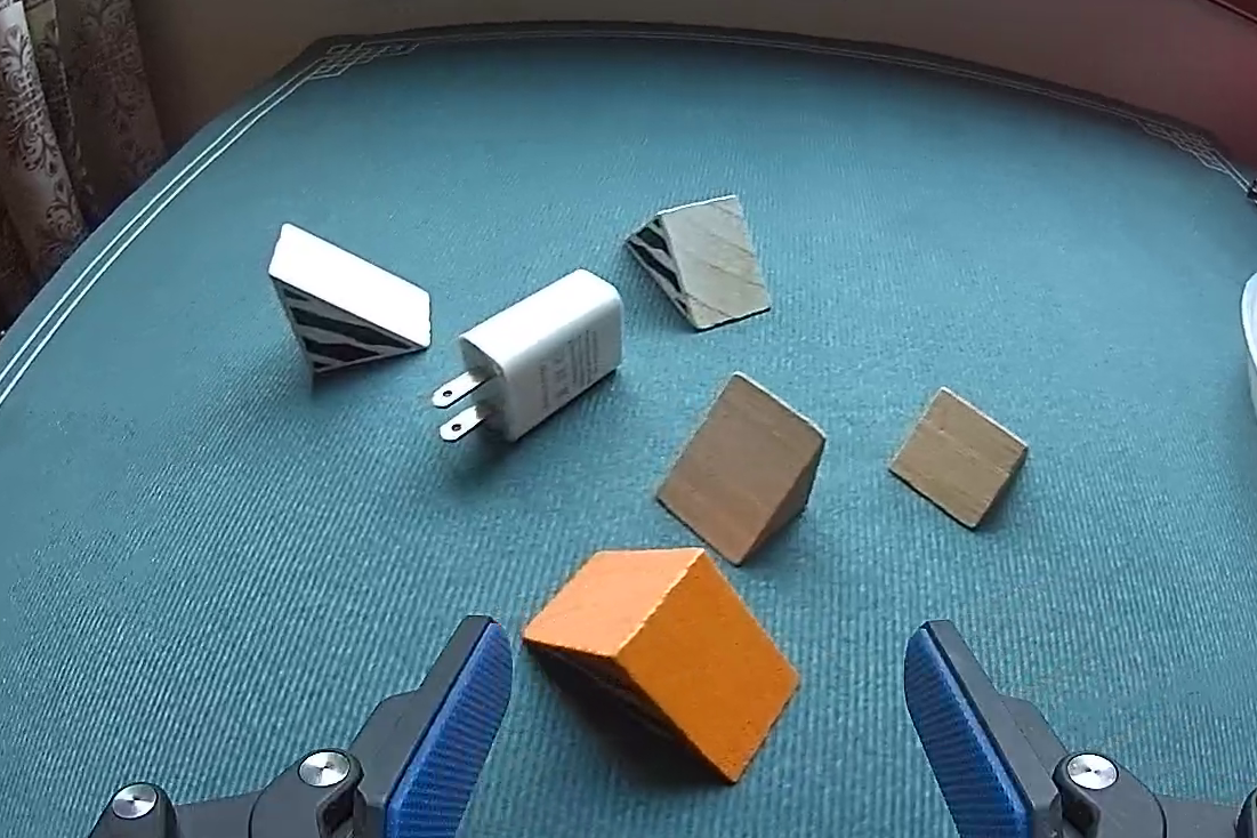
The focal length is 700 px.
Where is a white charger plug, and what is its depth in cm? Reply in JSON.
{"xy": [544, 355], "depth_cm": 17.8}
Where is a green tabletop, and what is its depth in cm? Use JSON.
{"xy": [131, 583], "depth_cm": 14.7}
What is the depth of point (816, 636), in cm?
15.9
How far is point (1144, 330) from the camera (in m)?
0.251
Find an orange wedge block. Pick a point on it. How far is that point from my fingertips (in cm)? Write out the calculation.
Where the fingertips would meet: pixel (701, 626), depth ≈ 13.1 cm
Orange wedge block: pixel (669, 652), depth ≈ 12.9 cm
Ahead = object depth - fingertip depth = 12.9 - 13.1 = -0.2 cm
Right of the fingertips ≈ -0.6 cm
Down from the fingertips ≈ 0.5 cm
Total distance = sqrt(ahead^2 + right^2 + down^2) = sqrt((-0.2)^2 + (-0.6)^2 + 0.5^2) = 0.8 cm
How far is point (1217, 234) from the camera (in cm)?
32.8
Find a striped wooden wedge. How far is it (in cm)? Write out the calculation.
Pixel: (703, 264)
Opposite edges: (679, 206), (714, 328)
Apparent span = sqrt((714 - 679)^2 + (328 - 206)^2) = 127 px
Real span ≈ 4.3 cm
Distance = focal length * real span / apparent span = 700 * 4.3 / 127 = 23.7 cm
